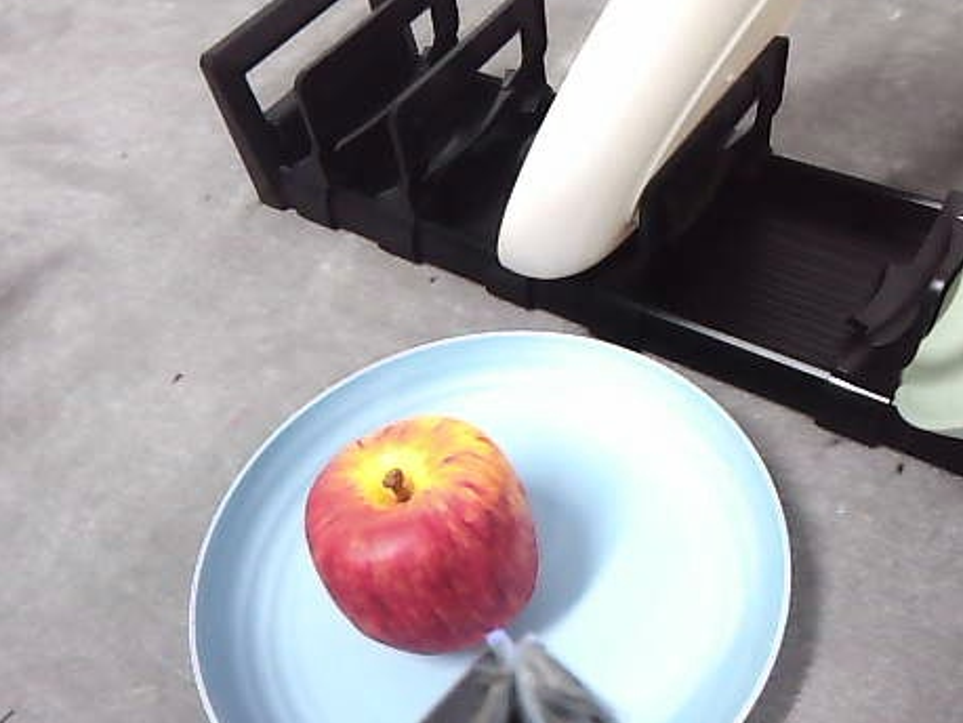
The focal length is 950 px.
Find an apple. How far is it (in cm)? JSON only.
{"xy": [421, 528], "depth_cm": 27.0}
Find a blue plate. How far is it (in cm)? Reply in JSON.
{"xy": [659, 602], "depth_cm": 32.2}
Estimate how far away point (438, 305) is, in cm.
42.6
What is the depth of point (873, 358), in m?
0.342
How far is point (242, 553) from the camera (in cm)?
34.3
